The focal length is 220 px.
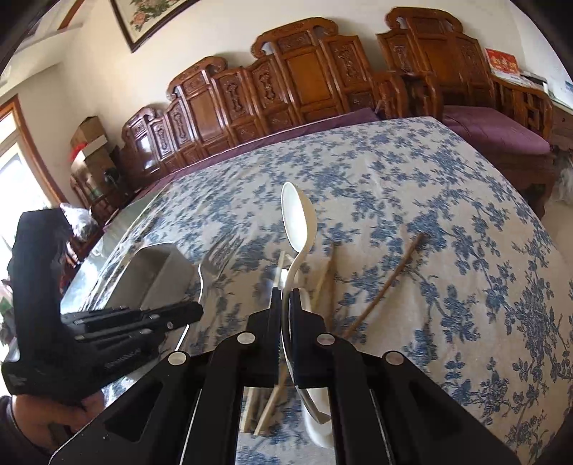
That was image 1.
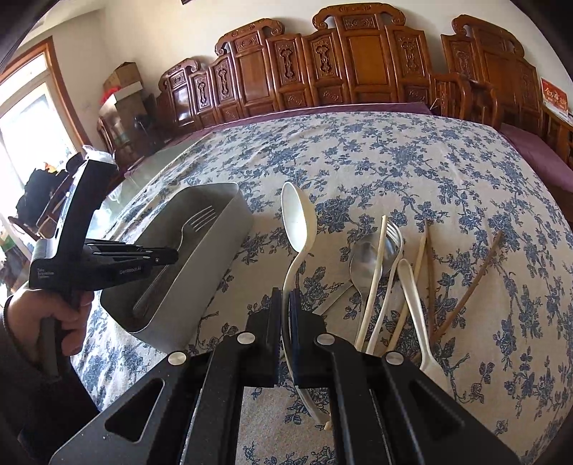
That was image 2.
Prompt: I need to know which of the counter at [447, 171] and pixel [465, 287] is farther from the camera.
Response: The counter at [447, 171]

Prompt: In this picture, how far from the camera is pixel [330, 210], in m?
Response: Roughly 0.261 meters

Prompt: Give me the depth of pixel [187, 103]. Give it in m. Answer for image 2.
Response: Roughly 1.390 meters

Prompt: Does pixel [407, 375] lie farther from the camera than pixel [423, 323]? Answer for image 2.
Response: No

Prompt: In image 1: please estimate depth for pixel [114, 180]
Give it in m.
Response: Roughly 1.429 meters

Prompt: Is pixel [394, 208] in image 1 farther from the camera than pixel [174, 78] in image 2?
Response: No

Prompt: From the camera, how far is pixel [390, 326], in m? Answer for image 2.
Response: Roughly 0.152 meters

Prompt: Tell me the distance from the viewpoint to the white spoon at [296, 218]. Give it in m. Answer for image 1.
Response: Roughly 0.163 meters

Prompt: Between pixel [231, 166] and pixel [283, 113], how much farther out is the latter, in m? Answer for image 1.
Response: Roughly 0.501 meters

